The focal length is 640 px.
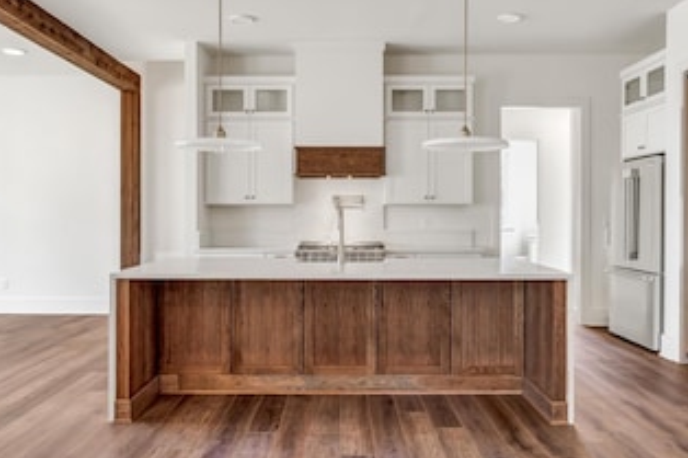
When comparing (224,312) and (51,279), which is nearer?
(224,312)

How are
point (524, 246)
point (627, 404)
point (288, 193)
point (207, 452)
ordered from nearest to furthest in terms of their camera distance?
point (207, 452)
point (627, 404)
point (288, 193)
point (524, 246)

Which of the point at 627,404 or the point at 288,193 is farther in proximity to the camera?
the point at 288,193

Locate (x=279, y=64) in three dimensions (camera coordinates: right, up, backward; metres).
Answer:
(-0.66, 1.66, -6.50)

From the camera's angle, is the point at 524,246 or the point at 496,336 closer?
the point at 496,336

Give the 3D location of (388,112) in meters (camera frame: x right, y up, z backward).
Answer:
(0.43, 1.11, -6.16)

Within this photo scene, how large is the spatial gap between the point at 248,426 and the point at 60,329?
3.76 m

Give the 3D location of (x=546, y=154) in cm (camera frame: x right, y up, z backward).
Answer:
(262, 96, -837)

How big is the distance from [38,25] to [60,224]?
287cm

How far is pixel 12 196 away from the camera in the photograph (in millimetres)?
7345

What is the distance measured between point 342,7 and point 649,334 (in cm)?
362

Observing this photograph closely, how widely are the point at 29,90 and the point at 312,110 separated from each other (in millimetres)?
3572

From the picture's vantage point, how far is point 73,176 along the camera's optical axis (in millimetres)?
7316

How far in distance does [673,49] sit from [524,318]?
8.49 feet

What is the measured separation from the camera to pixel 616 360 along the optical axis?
16.4 feet

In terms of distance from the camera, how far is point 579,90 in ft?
21.0

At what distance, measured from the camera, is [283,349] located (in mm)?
4026

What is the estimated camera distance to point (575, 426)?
346cm

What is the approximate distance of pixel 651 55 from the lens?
5.71 meters

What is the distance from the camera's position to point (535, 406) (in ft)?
12.3

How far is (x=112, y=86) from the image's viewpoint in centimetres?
704

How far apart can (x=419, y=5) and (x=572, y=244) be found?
291 centimetres

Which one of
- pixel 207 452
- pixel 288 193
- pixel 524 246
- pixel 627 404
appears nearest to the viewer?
pixel 207 452
